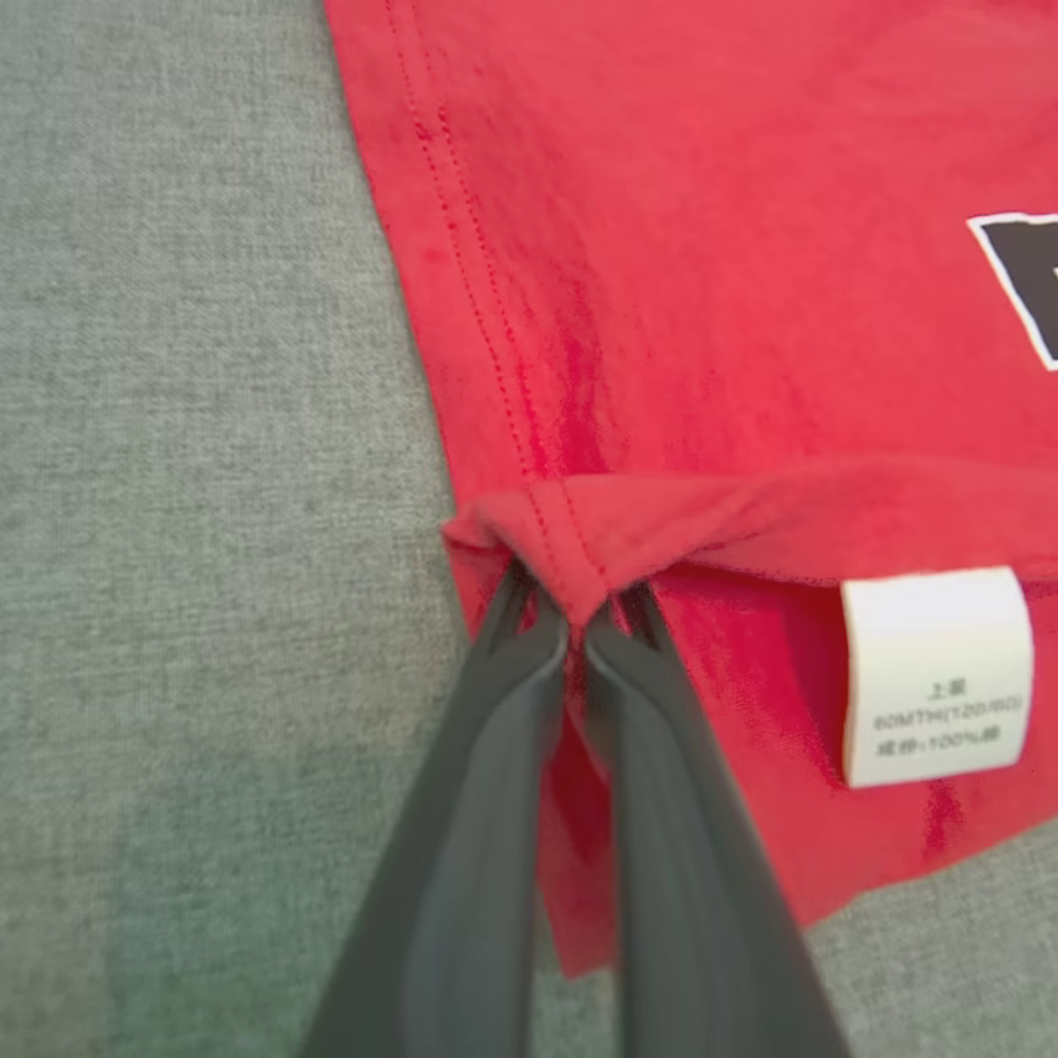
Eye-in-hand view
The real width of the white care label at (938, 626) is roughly 1.1 inches.
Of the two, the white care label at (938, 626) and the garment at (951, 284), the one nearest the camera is the white care label.
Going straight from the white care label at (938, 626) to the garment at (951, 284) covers 4.0 inches.
